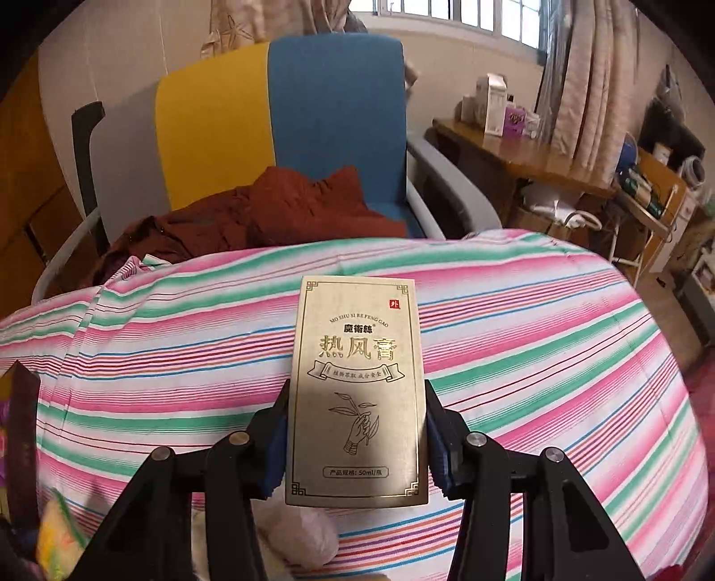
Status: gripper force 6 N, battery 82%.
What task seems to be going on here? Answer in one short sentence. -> The gripper seems to be picking up or moving a boxed product over a table with a striped cloth.
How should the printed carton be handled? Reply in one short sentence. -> Hold it gently by its sides so the thin cardboard isn't crushed.
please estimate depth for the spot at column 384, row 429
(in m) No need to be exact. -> Roughly 0.09 m.
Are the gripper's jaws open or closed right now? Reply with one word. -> Closed
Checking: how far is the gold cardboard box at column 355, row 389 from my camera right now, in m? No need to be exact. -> Roughly 0.10 m from the viewpoint.
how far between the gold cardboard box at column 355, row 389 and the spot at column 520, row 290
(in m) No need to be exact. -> About 0.26 m apart.
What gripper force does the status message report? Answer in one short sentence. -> The reported gripper force is 6 N.
